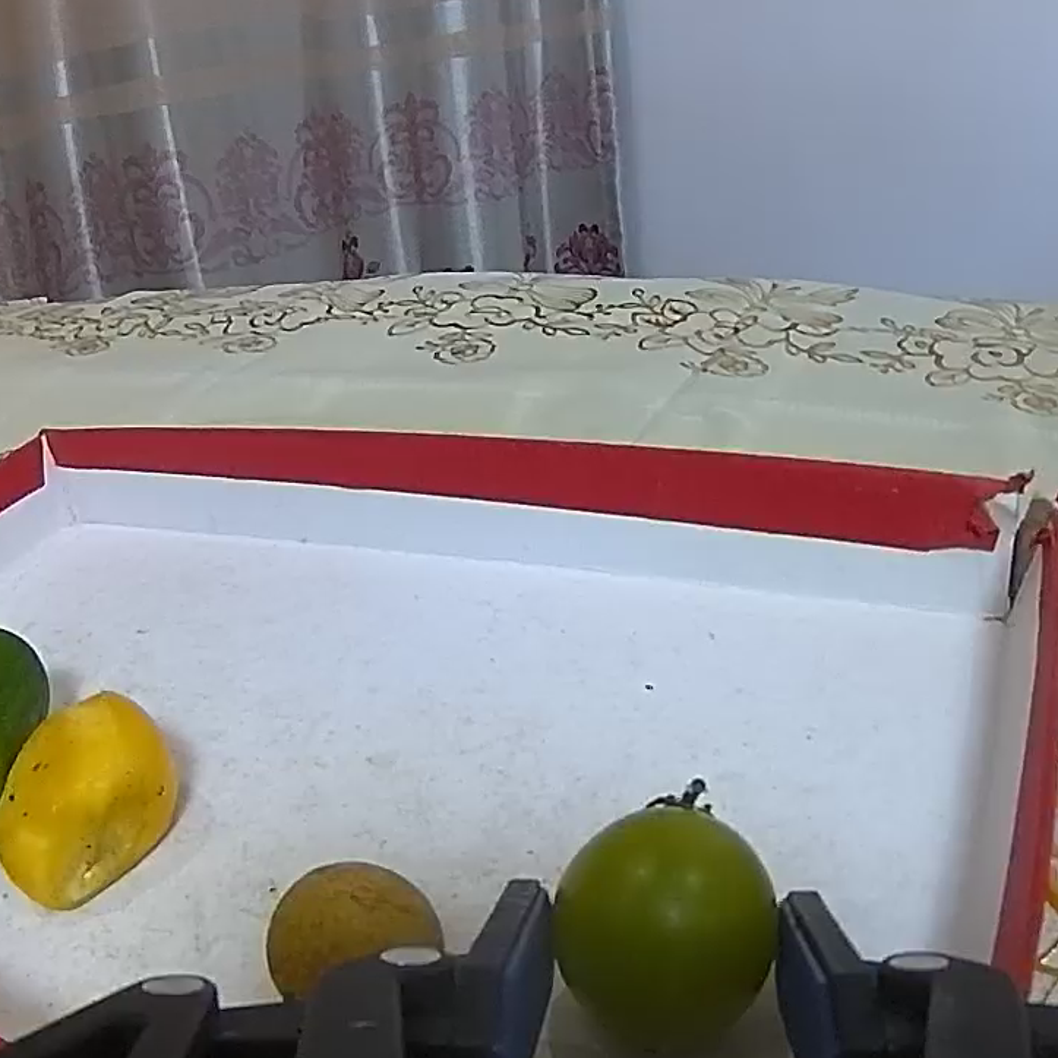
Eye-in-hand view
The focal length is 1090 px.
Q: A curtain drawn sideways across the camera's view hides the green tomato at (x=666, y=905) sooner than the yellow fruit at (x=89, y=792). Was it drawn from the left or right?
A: right
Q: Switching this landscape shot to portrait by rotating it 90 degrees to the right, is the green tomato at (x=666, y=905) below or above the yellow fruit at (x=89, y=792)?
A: below
